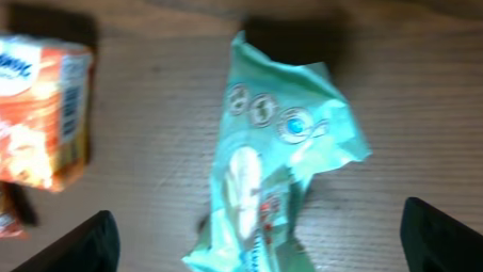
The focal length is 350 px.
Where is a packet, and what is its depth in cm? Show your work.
Pixel: (27, 72)
Endpoints: (18, 183), (26, 37)
Size in pixels = sqrt((26 - 18)**2 + (183 - 37)**2) = 146 px
Actual size ~ 7.2 cm
Depth = focal length * actual size / size in pixels = 350 * 7.2 / 146 = 17.3 cm
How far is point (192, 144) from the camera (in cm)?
18.7
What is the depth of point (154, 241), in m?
0.206
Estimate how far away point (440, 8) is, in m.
0.154
